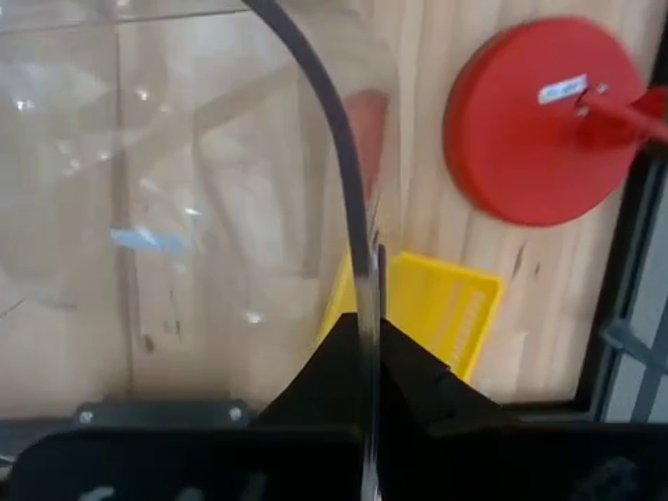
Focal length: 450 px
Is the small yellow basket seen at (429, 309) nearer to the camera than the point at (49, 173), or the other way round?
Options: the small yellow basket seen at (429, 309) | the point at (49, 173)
the point at (49, 173)
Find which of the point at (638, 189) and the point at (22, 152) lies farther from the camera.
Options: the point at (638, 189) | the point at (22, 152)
the point at (638, 189)
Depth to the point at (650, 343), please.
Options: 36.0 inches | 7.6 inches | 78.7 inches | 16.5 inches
16.5 inches
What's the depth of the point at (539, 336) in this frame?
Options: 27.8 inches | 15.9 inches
15.9 inches
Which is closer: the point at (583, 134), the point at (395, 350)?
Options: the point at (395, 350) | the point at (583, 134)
the point at (395, 350)
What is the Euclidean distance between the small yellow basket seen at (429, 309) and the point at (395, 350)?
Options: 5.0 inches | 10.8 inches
10.8 inches
